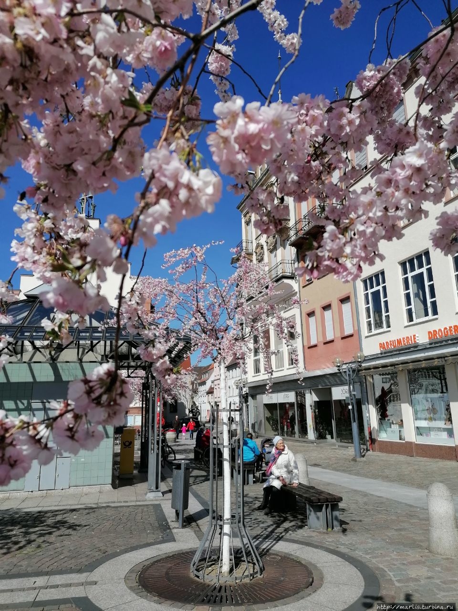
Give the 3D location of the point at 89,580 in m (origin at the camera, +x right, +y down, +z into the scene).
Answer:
(-1.61, 3.19, 5.22)

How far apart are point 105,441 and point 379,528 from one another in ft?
22.7

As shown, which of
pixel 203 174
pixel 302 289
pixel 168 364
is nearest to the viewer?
pixel 203 174

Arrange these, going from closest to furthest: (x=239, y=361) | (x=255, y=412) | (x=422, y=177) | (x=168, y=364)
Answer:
(x=422, y=177) → (x=168, y=364) → (x=239, y=361) → (x=255, y=412)

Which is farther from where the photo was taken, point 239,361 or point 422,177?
point 239,361

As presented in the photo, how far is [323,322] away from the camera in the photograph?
23922 mm

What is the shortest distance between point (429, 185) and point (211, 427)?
13.1 feet

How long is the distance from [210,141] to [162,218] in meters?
0.45

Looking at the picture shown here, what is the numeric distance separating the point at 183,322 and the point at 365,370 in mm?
9768

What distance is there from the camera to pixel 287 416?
27.4 metres

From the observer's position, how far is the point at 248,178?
3584 mm

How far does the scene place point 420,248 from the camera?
16516 mm

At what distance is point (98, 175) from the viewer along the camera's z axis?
2.17 m

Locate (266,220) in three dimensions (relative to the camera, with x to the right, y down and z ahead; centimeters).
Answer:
(30, -67, 352)

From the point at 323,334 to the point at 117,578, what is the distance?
64.8 feet

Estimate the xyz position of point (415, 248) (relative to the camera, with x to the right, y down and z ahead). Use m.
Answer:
(6.96, -2.11, 16.80)

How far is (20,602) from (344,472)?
10.8 metres

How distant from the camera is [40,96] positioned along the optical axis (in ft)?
6.98

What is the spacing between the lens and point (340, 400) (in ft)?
70.7

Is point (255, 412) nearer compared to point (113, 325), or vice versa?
point (113, 325)

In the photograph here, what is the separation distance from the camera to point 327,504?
7.30 meters

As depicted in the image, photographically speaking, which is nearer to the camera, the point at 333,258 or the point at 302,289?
the point at 333,258

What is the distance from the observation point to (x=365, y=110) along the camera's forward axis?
3746 mm
